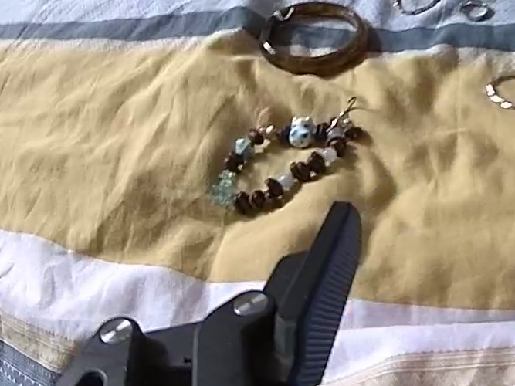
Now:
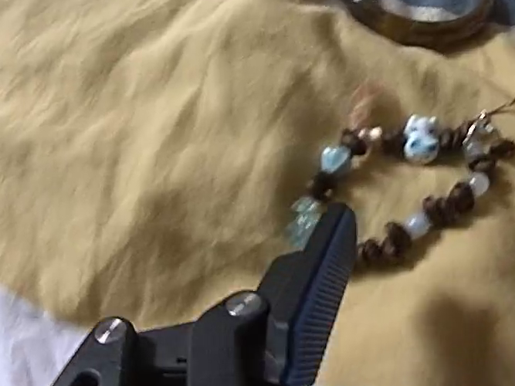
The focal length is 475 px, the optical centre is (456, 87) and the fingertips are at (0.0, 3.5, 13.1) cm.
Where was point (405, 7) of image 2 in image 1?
[305, 49]
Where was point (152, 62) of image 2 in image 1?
[143, 101]
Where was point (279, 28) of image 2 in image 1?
[215, 72]
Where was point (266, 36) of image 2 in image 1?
[208, 78]
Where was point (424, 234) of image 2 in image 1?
[291, 186]
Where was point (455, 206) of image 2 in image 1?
[309, 168]
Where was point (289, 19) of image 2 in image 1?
[222, 66]
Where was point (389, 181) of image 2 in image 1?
[276, 158]
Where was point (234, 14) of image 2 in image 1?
[189, 66]
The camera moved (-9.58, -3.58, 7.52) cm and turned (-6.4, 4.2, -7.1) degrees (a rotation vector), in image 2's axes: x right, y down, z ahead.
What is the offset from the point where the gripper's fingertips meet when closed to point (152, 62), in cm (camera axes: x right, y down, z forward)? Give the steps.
In image 1: (143, 101)
Lens distortion: too large to triangulate
Depth ≈ 17.4 cm
Right of the camera ≈ -13.1 cm
Down from the camera ≈ -1.1 cm
From the fingertips = (right, down, depth) - fingertips = (-13.1, -1.1, 17.4) - (0.0, 3.5, 13.1) = (-13.1, -4.6, 4.3) cm
Between the fingers? no
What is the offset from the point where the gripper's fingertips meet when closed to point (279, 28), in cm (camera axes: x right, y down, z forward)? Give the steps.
In image 1: (215, 72)
Lens distortion: too large to triangulate
Depth ≈ 18.5 cm
Right of the camera ≈ -7.3 cm
Down from the camera ≈ -2.5 cm
From the fingertips = (right, down, depth) - fingertips = (-7.3, -2.5, 18.5) - (0.0, 3.5, 13.1) = (-7.3, -6.0, 5.4) cm
Between the fingers? no
